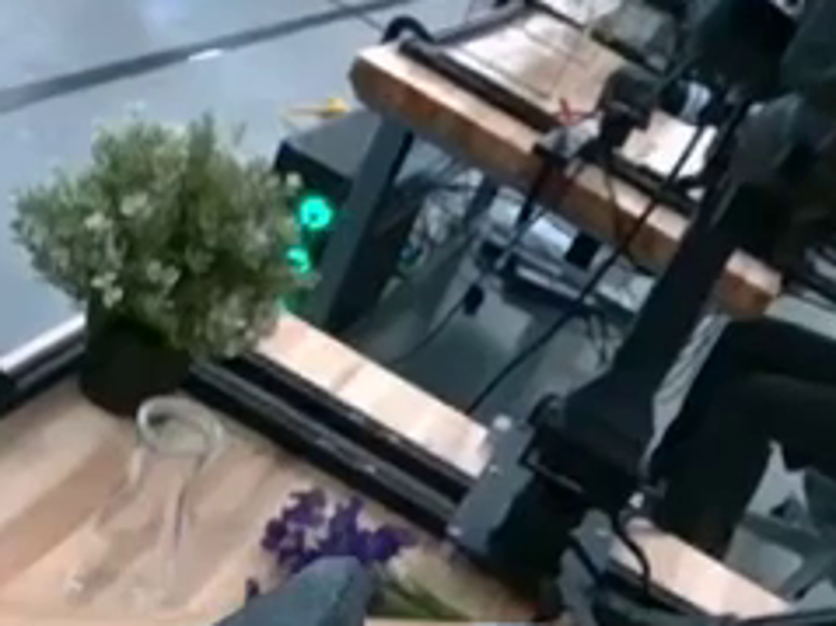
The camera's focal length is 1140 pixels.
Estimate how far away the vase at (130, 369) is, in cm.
80.3
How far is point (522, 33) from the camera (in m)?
2.107
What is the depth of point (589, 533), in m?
0.907
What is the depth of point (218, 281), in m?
0.740
